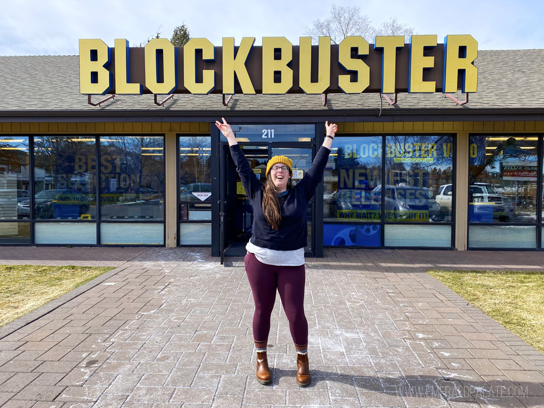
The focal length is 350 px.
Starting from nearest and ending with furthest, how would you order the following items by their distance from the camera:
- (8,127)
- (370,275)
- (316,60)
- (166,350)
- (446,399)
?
(446,399)
(166,350)
(370,275)
(316,60)
(8,127)

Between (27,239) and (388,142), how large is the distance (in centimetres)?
932

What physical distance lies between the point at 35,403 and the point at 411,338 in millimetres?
3440

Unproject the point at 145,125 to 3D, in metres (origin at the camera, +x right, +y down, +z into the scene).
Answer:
(-3.11, -1.93, 8.72)

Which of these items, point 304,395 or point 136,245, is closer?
point 304,395

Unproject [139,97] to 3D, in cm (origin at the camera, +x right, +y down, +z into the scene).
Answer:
(-348, -279, 930)

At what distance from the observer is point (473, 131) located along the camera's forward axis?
8477mm

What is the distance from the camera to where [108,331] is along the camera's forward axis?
3.92m

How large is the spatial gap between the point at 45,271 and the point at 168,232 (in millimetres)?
2874

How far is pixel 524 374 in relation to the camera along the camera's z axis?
305 cm

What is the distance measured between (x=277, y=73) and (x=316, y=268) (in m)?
4.08

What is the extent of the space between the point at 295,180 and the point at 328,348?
4.38 meters

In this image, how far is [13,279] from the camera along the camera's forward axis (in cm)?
597

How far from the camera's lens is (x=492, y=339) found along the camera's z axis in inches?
149

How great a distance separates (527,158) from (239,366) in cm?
876

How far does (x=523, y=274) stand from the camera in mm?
6410

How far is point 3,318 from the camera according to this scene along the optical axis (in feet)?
14.1

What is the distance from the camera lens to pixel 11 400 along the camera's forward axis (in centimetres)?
267

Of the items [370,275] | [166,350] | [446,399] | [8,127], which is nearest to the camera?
[446,399]

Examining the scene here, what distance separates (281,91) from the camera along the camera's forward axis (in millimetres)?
7277

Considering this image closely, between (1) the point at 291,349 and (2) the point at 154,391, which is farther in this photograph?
(1) the point at 291,349

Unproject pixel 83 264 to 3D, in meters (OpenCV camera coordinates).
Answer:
(-3.72, 1.20, 7.02)
